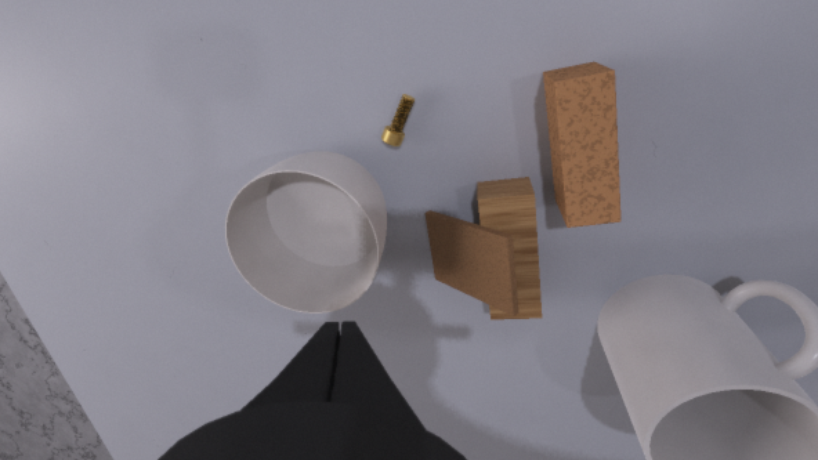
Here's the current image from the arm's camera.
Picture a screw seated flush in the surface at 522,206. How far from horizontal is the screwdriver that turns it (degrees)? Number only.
90
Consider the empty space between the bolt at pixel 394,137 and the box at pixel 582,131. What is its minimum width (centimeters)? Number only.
8.4
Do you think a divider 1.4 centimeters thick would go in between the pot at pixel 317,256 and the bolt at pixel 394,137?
Yes.
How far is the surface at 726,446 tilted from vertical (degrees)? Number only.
0
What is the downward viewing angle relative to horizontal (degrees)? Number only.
63
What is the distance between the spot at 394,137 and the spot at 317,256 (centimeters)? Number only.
12.6
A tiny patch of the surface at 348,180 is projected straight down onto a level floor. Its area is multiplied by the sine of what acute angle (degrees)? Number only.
2
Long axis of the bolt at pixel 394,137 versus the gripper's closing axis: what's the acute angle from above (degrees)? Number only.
68
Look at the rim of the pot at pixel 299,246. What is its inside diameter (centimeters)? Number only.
10.8
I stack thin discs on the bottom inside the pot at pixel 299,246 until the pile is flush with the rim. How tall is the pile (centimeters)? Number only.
5.7
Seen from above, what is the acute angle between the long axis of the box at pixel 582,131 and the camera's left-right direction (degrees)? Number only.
79
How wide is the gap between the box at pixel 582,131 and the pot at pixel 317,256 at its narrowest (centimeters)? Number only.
11.8
